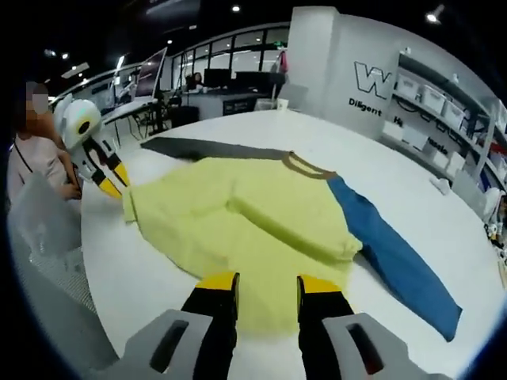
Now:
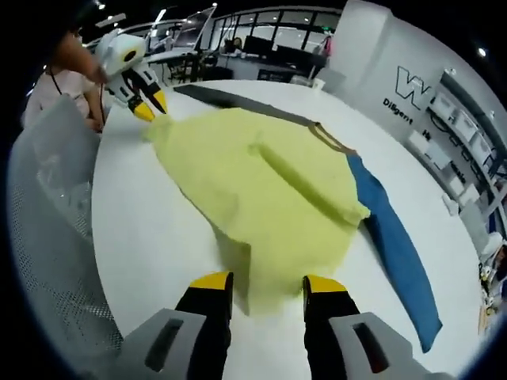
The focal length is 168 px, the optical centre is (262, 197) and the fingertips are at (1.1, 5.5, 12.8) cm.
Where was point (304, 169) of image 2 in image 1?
[287, 215]
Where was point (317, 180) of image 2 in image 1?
[302, 225]
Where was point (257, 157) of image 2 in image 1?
[237, 214]
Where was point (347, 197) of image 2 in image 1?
[336, 233]
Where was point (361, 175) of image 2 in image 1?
[346, 198]
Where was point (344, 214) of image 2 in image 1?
[335, 254]
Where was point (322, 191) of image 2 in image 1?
[309, 238]
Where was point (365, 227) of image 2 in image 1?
[361, 255]
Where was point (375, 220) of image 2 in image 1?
[369, 250]
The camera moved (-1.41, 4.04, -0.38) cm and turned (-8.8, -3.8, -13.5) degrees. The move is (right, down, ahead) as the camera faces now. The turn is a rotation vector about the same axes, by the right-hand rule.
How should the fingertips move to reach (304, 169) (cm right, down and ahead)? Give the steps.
In image 1: (287, 215)
Lens distortion: small
Without the rotation = (287, 215) rotated by (8.8, 3.8, 13.5) degrees = (296, 196)
Shift in y = 196 - 169 = 27 px
Pixels from centre = 196 - 197 = -1 px
Depth = (focal length × move down - pixels from centre × move ahead) / shift = (168 × 4.04 - (-1) × (-0.38)) / 27 = (678.72 - 0.38) / 27 = 678.34 / 27 = 25.1 cm
Right of the camera ≈ 6.4 cm
Down from the camera ≈ -4.5 cm
From the fingertips = (right, down, depth) - fingertips = (6.4, -4.5, 25.1) - (1.1, 5.5, 12.8) = (5.3, -10.0, 12.3) cm
Would the fingertips close on that exact spot? no
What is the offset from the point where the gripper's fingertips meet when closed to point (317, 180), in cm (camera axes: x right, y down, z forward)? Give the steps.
In image 1: (302, 225)
Lens distortion: small
Without the rotation = (302, 225) rotated by (8.8, 3.8, 13.5) degrees = (308, 209)
Shift in y = 209 - 180 = 29 px
Pixels from centre = 209 - 197 = 12 px
Depth = (focal length × move down - pixels from centre × move ahead) / shift = (168 × 4.04 - 12 × (-0.38)) / 29 = (678.72 - (-4.56)) / 29 = 683.28 / 29 = 23.6 cm
Right of the camera ≈ 7.9 cm
Down from the camera ≈ -2.5 cm
From the fingertips = (right, down, depth) - fingertips = (7.9, -2.5, 23.6) - (1.1, 5.5, 12.8) = (6.8, -8.0, 10.8) cm
Would the fingertips close on that exact spot? no
